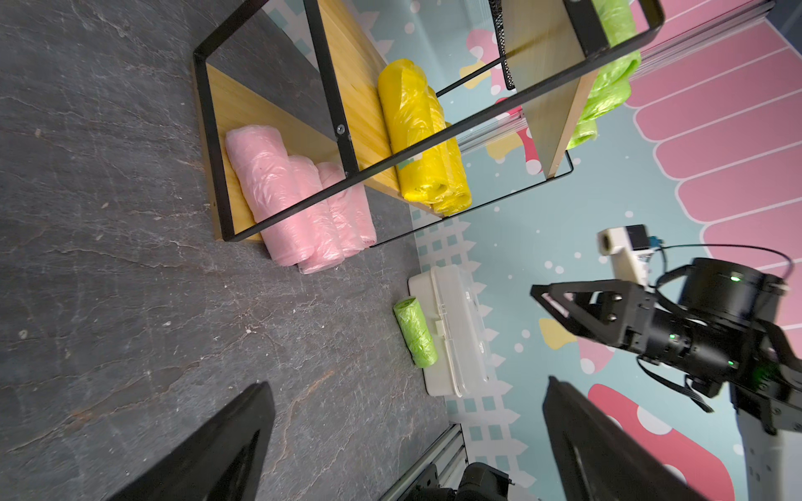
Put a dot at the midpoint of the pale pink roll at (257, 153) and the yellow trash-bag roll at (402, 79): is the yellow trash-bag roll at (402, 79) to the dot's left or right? Right.
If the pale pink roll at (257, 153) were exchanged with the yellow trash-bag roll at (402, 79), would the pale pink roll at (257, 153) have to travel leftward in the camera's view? No.
